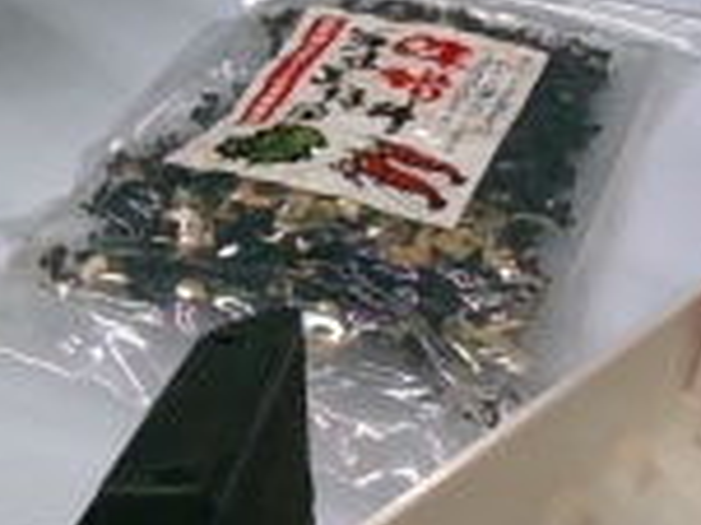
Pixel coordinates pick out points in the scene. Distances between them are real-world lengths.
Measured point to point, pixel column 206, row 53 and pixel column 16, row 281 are 0.135 m apart.
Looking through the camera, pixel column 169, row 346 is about 0.291 m away.
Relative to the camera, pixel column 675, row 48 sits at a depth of 0.408 m.
